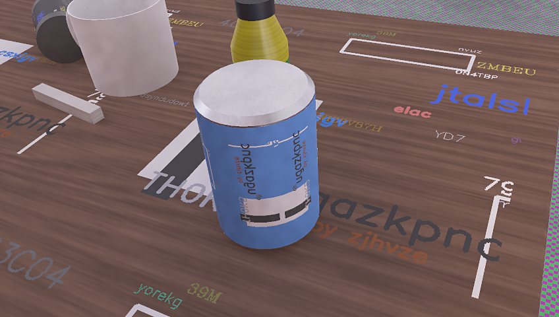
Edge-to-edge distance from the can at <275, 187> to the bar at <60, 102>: 18.3 centimetres
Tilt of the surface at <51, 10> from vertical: 85°
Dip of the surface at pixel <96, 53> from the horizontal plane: 89°
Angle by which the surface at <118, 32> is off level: 89°
